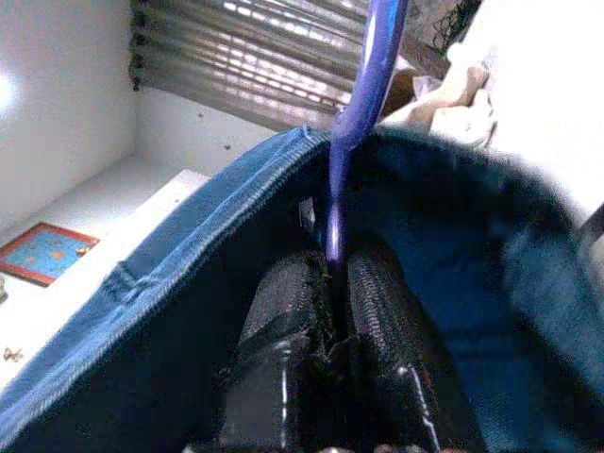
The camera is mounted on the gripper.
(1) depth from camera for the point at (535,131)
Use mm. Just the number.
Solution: 404
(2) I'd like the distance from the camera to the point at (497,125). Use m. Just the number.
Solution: 0.530
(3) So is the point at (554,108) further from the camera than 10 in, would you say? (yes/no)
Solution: yes
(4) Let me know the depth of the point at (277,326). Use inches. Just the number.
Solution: 2.4
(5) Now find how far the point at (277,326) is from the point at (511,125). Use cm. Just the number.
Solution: 51.8
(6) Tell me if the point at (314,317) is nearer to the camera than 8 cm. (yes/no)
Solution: yes
